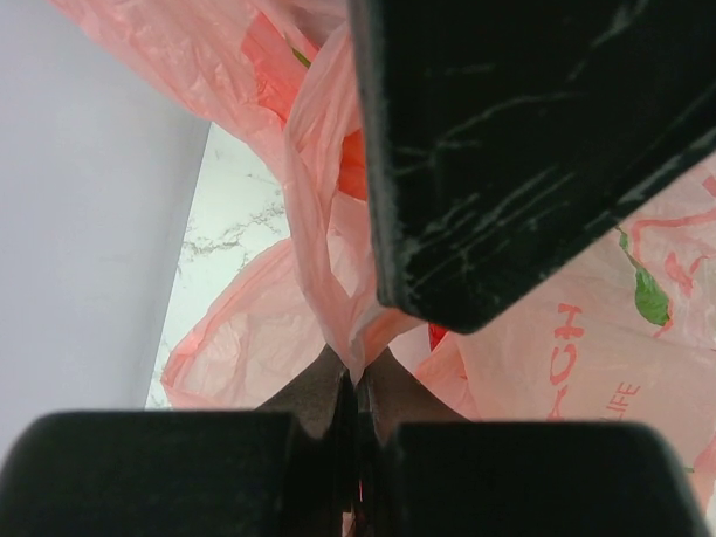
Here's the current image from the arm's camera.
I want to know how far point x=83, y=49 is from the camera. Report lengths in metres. 0.442
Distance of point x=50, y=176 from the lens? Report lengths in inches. 17.8
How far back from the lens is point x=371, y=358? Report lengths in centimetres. 10.8
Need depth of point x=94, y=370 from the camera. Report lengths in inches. 21.6
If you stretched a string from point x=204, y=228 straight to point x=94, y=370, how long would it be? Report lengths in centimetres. 21.7
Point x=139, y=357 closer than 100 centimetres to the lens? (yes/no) yes
